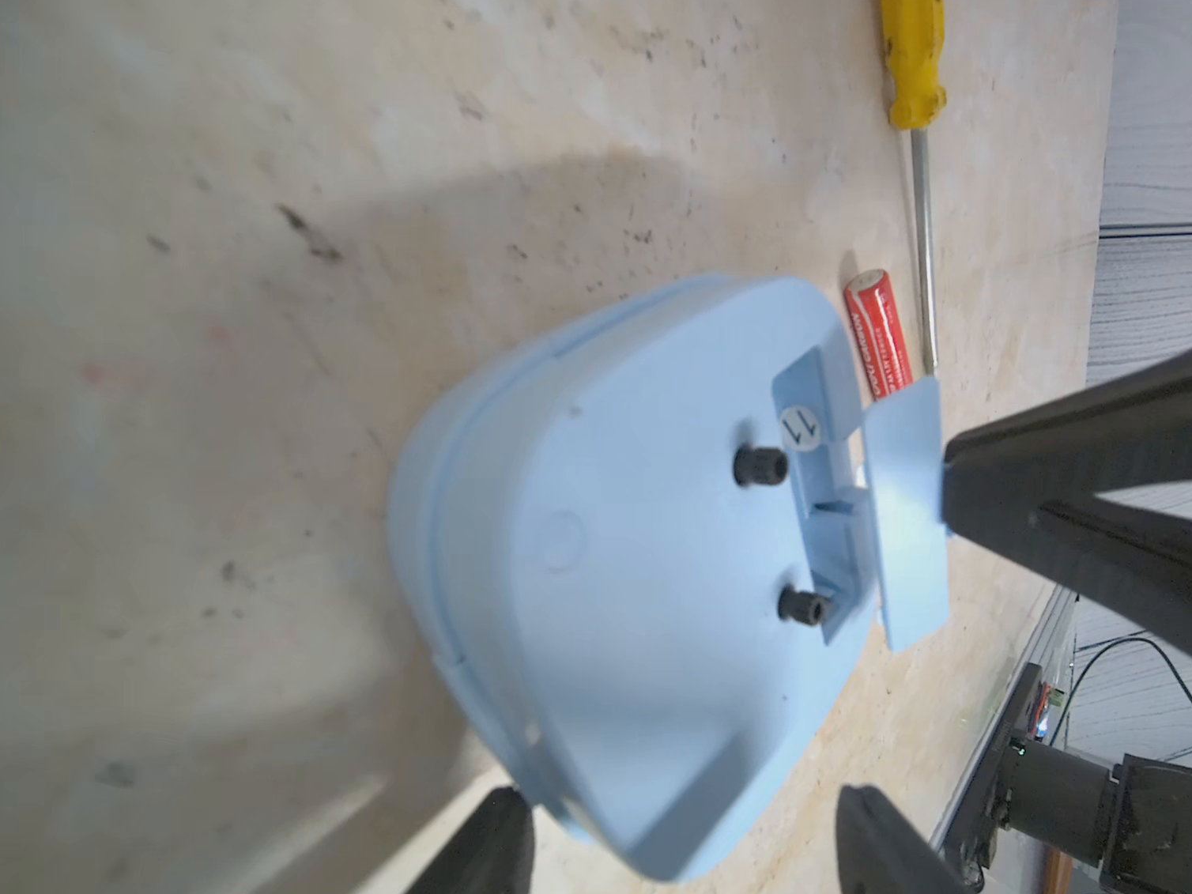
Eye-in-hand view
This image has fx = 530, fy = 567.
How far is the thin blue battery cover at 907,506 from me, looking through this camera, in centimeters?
Approximately 9.2 cm.
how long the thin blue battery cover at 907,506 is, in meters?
Around 0.047 m long.
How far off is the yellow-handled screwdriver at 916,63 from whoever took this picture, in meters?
Its depth is about 0.163 m.
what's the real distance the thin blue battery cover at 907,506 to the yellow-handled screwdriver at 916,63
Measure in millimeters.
It comes to 149 mm.
